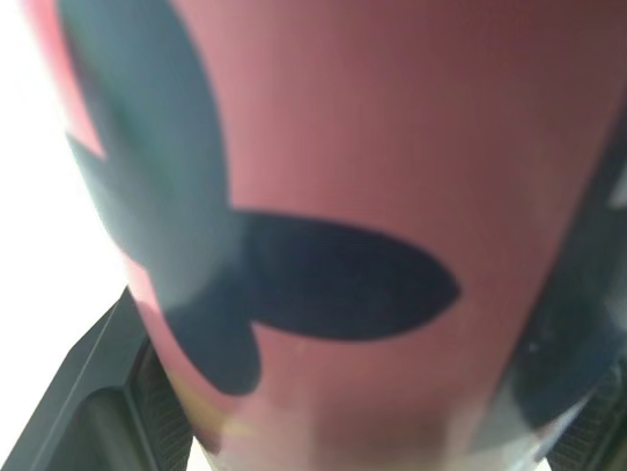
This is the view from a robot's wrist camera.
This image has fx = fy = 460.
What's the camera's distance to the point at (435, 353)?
5.1 cm
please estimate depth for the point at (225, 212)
4.5 cm
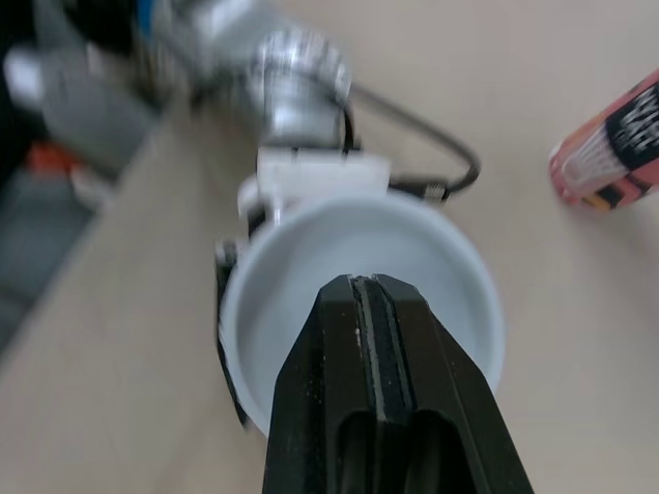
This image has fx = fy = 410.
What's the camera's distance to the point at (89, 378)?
21.5 cm
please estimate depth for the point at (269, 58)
21.6 cm
